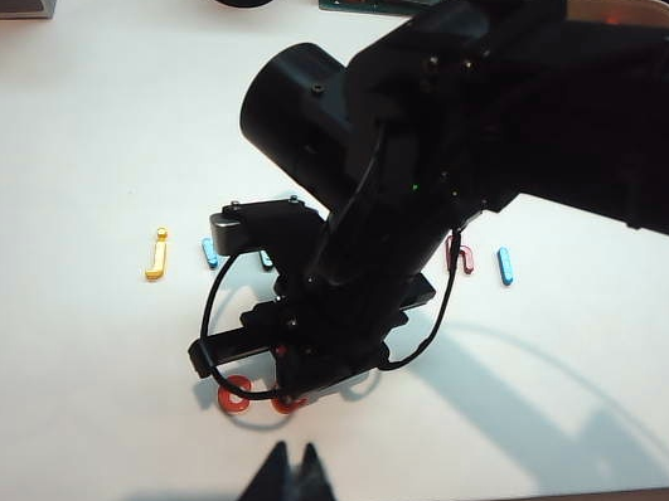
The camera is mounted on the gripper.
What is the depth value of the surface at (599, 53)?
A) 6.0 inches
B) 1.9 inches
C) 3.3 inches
A
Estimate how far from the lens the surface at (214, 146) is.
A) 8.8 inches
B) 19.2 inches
B
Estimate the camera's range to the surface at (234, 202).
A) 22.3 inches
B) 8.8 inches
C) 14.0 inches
C
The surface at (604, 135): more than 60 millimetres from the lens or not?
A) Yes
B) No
A
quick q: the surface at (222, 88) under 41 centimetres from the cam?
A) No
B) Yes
A
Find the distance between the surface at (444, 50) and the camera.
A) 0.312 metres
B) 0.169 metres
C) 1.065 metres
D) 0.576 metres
B
